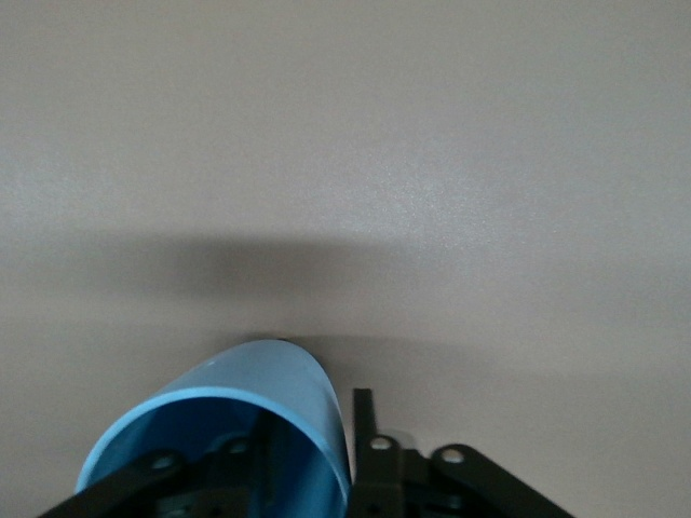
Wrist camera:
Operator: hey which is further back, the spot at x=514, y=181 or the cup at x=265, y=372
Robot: the spot at x=514, y=181
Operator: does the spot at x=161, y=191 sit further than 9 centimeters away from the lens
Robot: yep
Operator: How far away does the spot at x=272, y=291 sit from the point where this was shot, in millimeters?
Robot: 217 millimeters
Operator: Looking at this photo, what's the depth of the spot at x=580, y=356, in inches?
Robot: 8.6 inches
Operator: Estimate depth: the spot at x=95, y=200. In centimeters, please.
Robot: 21.3 centimeters
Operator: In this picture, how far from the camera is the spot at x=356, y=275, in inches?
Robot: 8.5 inches
